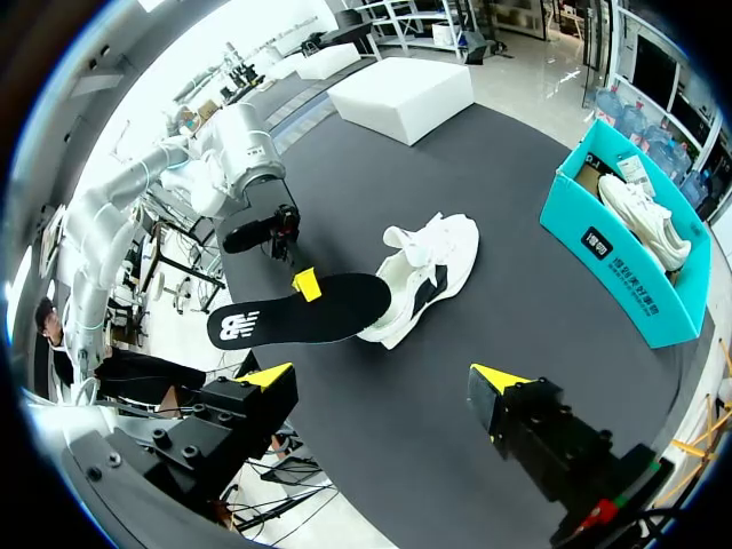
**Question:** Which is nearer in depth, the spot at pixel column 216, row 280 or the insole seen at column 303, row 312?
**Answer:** insole seen at column 303, row 312

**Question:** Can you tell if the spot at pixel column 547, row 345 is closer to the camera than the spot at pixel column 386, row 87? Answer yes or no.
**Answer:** yes

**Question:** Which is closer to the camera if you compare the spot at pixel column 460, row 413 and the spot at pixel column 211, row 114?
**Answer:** spot at pixel column 460, row 413

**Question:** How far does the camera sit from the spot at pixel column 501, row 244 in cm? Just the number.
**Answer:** 42.7

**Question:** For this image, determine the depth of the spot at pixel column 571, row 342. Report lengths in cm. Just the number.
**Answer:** 32.5

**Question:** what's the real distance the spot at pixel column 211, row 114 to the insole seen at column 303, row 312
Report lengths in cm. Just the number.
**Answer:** 447.7

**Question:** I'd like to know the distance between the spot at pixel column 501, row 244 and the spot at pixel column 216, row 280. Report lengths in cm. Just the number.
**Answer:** 212.7

